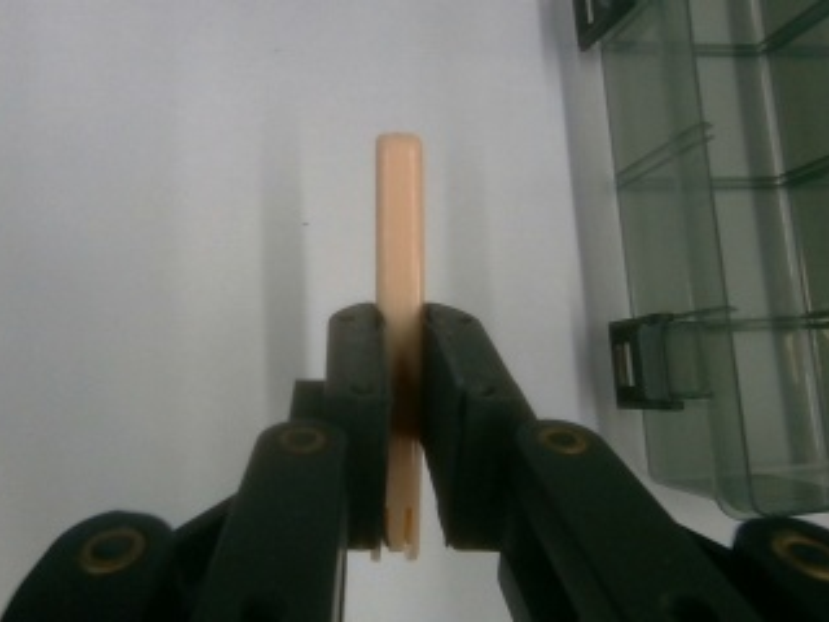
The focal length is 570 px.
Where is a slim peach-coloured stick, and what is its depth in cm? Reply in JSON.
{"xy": [397, 146], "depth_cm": 8.7}
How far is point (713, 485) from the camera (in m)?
0.142
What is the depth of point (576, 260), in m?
0.181
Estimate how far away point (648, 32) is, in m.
0.162
